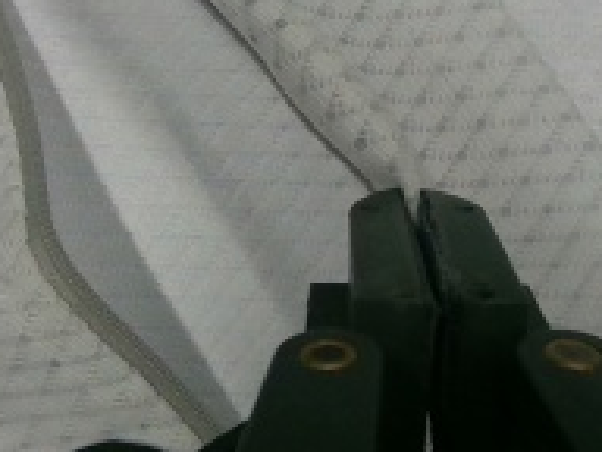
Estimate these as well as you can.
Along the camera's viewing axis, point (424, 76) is 5.6 in out.
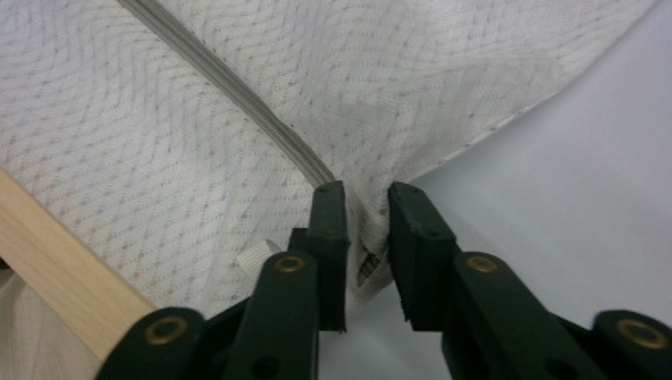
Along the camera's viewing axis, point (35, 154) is 6.1 in out.
